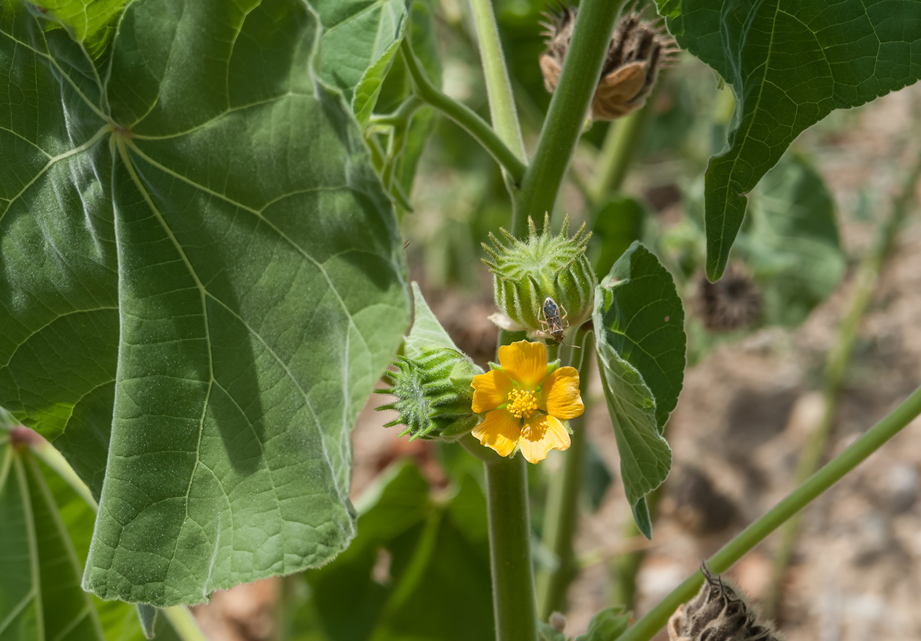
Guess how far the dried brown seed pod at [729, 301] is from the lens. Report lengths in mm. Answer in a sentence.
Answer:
The dried brown seed pod at [729, 301] sits 412 mm from the camera.
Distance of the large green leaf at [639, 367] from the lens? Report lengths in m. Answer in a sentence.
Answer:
The large green leaf at [639, 367] appears at a camera distance of 0.239 m.
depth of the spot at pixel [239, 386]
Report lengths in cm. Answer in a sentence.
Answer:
The spot at pixel [239, 386] appears at a camera distance of 22.3 cm.
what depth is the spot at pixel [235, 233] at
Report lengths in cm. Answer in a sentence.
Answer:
Along the camera's viewing axis, the spot at pixel [235, 233] is 22.2 cm out.
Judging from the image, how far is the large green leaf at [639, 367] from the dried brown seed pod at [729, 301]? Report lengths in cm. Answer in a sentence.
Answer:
Going straight from the large green leaf at [639, 367] to the dried brown seed pod at [729, 301] covers 18.1 cm.
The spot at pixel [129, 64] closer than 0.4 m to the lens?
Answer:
Yes
